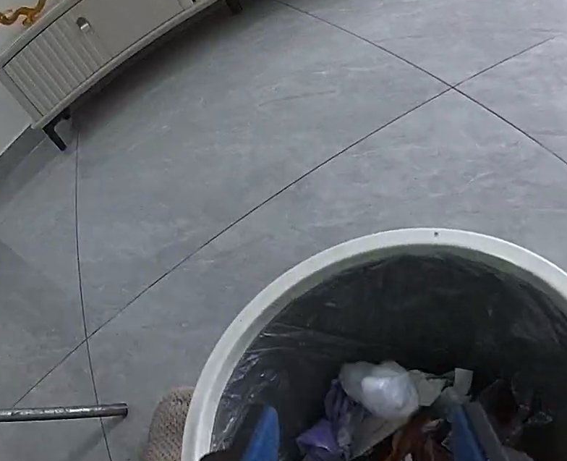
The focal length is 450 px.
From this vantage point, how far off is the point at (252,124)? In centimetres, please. Around 90.1 centimetres
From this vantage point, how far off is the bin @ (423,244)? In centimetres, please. Around 24.2 centimetres
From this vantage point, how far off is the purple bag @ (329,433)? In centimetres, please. Around 28.4 centimetres
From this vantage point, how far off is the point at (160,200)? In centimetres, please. Around 87.6 centimetres
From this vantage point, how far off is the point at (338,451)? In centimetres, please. Around 27.5 centimetres
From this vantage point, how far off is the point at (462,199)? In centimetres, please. Around 57.2 centimetres
